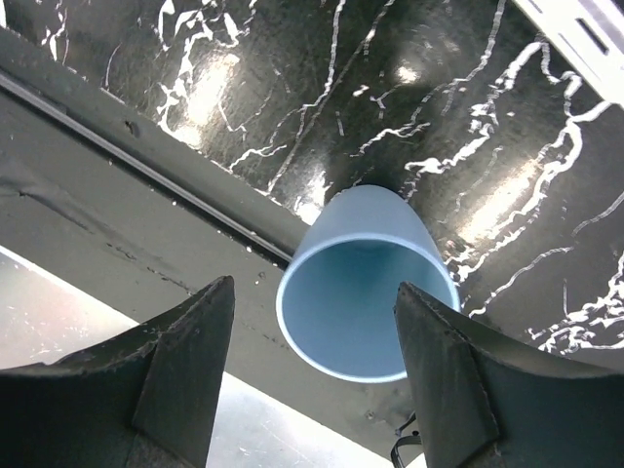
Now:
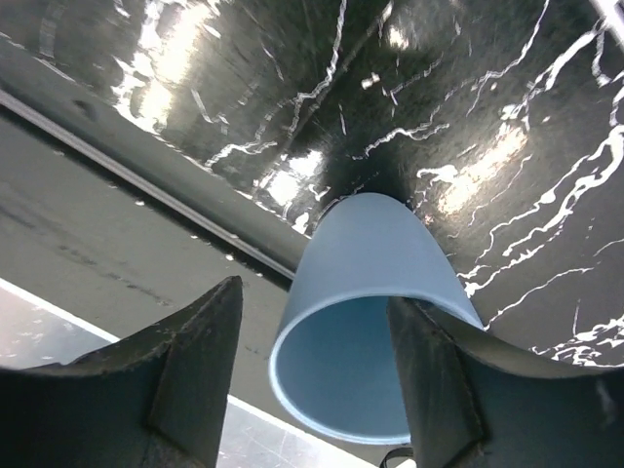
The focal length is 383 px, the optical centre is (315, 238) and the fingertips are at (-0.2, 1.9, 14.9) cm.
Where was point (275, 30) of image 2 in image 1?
[282, 54]
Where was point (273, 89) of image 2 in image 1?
[282, 100]
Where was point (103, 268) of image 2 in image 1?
[142, 263]
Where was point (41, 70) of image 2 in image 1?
[99, 97]
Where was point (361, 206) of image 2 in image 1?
[359, 196]
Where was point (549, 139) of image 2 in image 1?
[515, 131]
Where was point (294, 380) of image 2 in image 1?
[302, 333]
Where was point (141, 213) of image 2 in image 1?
[175, 212]
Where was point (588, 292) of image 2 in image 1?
[572, 271]
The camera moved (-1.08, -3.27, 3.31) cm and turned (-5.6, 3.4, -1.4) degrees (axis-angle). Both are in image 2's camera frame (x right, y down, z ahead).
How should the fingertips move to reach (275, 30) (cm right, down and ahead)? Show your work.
Same point in image 1: (282, 54)
Lens distortion: small
Without the rotation = (282, 54) rotated by (5.6, -3.4, 1.4) degrees = (262, 3)
Shift in y = 3 − 30 = -27 px
Pixels from centre = 3 − 238 = -235 px
Depth = (focal length × move down − pixels from centre × move ahead) / shift = (383 × (-3.27) − (-235) × 3.31) / (-27) = (-1252.41 − (-777.85)) / (-27) = -474.56 / (-27) = 17.6 cm
Right of the camera = (x − centre x) × depth / focal length = (275 − 315) × 17.6 / 383 = -1.8 cm
Down from the camera = (y − centre y) × depth / focal length = (30 − 238) × 17.6 / 383 = -9.6 cm
From the fingertips = (right, down, depth) − fingertips = (-1.8, -9.6, 17.6) − (-0.2, 1.9, 14.9) = (-1.6, -11.5, 2.7) cm
If I closed now, would that point be between the fingertips? no
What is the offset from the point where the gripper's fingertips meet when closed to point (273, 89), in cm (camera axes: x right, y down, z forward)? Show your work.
Same point in image 1: (282, 100)
Lens distortion: small
Without the rotation = (282, 100) rotated by (5.6, -3.4, 1.4) degrees = (261, 54)
Shift in y = 54 − 89 = -35 px
Pixels from centre = 54 − 238 = -184 px
Depth = (focal length × move down − pixels from centre × move ahead) / shift = (383 × (-3.27) − (-184) × 3.31) / (-35) = (-1252.41 − (-609.04)) / (-35) = -643.37 / (-35) = 18.4 cm
Right of the camera = (x − centre x) × depth / focal length = (273 − 315) × 18.4 / 383 = -2.0 cm
Down from the camera = (y − centre y) × depth / focal length = (89 − 238) × 18.4 / 383 = -7.2 cm
From the fingertips = (right, down, depth) − fingertips = (-2.0, -7.2, 18.4) − (-0.2, 1.9, 14.9) = (-1.8, -9.1, 3.5) cm
If I closed now, would that point be between the fingertips? no
